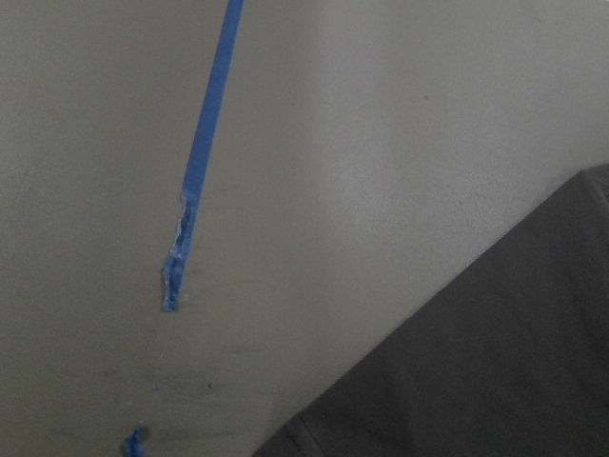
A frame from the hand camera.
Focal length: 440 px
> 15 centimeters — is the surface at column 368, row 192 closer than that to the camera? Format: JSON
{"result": false}
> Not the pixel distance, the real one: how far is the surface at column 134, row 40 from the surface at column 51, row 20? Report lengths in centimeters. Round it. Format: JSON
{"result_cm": 5}
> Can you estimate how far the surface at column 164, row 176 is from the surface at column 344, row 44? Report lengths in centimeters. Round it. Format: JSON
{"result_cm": 14}
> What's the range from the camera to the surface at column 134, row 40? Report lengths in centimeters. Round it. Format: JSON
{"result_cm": 26}
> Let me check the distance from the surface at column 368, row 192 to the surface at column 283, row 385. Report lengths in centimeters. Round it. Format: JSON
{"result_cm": 10}
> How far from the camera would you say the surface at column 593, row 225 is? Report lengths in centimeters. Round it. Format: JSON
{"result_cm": 23}
